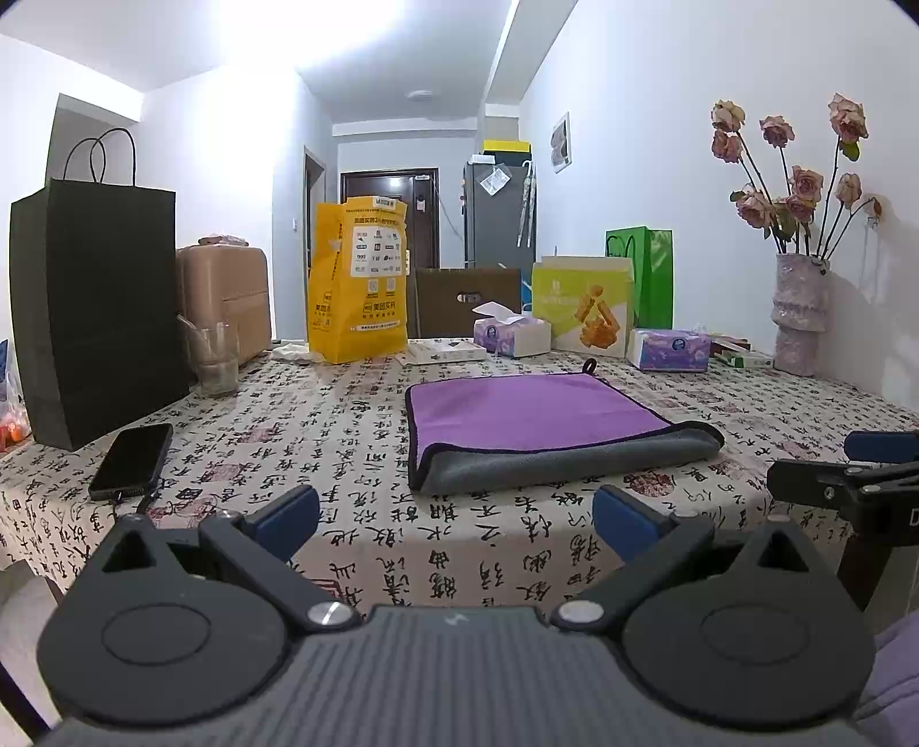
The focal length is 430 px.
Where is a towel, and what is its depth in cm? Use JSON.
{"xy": [546, 428], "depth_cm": 44.0}
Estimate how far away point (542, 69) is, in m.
2.565
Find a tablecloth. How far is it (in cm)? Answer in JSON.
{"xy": [322, 437], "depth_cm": 42.9}
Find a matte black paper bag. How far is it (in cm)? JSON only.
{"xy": [95, 305], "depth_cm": 37.8}
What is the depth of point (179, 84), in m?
2.300
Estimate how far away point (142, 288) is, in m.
0.462
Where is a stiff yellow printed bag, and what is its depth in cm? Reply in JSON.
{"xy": [358, 282], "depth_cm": 74.1}
